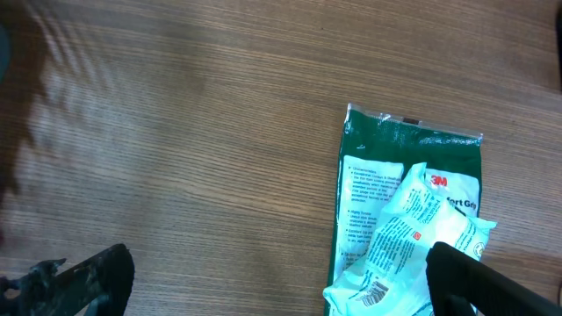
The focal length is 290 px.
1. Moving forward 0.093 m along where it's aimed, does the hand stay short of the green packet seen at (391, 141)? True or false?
True.
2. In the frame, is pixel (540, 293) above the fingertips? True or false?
False.
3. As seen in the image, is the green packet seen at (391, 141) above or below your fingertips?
The green packet seen at (391, 141) appears above the fingertips in the image.
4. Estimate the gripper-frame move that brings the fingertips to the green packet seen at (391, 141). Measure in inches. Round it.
You'd move 4 in to the right, 1 in down and 6 in forward.
